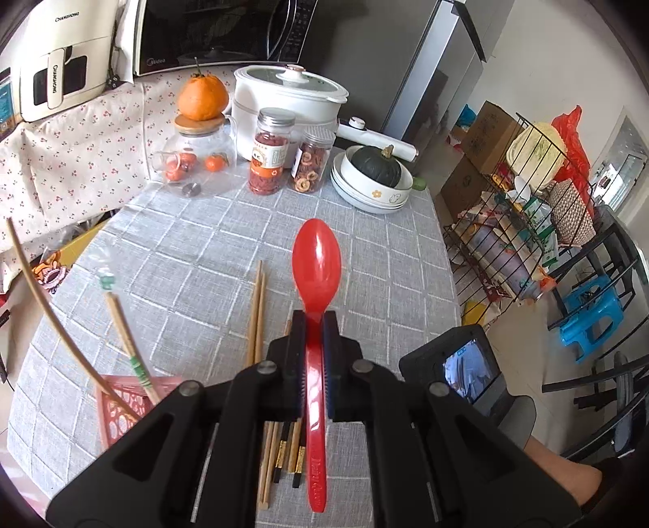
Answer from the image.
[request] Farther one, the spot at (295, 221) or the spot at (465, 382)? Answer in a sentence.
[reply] Of the spot at (295, 221) and the spot at (465, 382), the camera is farther from the spot at (295, 221).
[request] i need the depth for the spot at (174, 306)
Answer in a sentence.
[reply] The spot at (174, 306) sits 26.3 centimetres from the camera.
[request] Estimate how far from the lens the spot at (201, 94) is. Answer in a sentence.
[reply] Judging by eye, the spot at (201, 94) is 27.0 centimetres from the camera.
